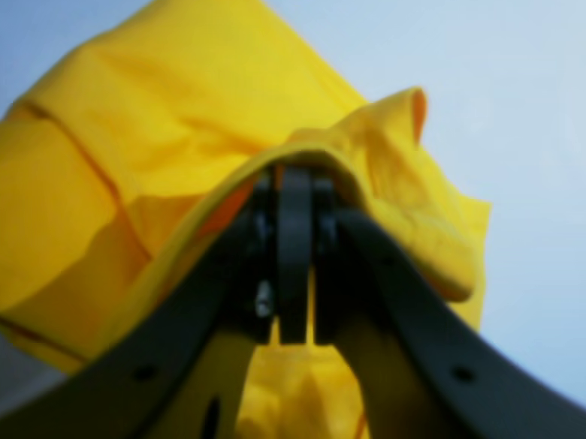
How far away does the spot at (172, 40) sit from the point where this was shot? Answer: 16.7 centimeters, roughly.
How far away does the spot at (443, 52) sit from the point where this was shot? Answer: 25.2 centimeters, roughly.
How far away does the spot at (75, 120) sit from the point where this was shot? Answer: 14.4 centimeters, roughly.
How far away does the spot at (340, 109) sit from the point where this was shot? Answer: 20.7 centimeters, roughly.
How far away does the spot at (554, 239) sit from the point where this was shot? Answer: 28.0 centimeters, roughly.
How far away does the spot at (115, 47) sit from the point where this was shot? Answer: 15.5 centimeters, roughly.
